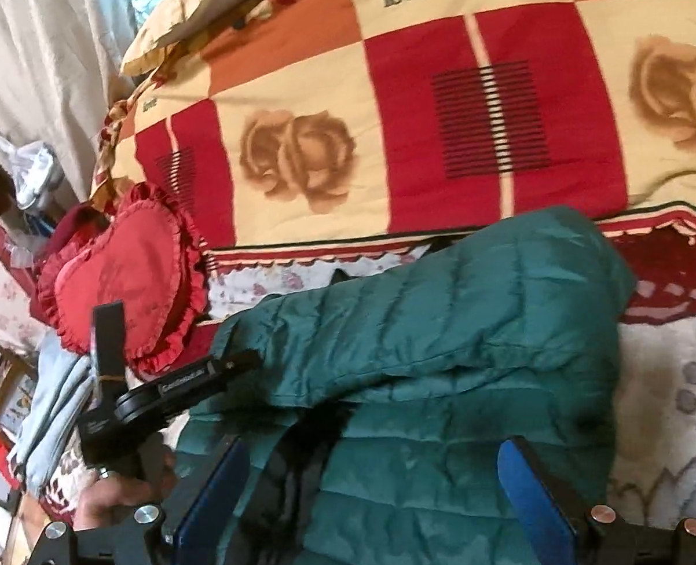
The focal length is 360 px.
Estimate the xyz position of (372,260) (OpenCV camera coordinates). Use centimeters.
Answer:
(3.2, -2.9, 46.8)

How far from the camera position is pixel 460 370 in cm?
24.0

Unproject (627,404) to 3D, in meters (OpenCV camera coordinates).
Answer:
(0.196, 0.077, 0.183)

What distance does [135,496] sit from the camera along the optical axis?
0.600 feet

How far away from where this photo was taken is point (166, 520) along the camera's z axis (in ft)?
0.207

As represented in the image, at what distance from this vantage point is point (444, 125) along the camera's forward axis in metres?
0.374

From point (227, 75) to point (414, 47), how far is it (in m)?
0.287

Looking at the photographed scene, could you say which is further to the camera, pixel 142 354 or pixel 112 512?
pixel 142 354

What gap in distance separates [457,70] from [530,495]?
41.5cm

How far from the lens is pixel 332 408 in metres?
0.282

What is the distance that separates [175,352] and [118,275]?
7.80 inches

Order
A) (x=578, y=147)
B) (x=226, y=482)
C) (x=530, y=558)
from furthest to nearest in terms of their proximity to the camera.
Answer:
(x=578, y=147), (x=530, y=558), (x=226, y=482)

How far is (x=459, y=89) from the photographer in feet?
1.163

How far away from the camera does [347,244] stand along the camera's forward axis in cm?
46.2

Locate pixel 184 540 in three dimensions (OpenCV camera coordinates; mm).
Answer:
(-39, 56, 59)

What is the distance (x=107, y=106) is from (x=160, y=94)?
30.3 cm

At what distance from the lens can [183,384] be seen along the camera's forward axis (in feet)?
0.719

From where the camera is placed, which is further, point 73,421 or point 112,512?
point 73,421

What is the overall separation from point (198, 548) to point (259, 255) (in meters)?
0.508

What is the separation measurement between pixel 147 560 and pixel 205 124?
0.611m

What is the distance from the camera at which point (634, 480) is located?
14.2cm

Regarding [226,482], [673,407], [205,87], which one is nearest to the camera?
[226,482]
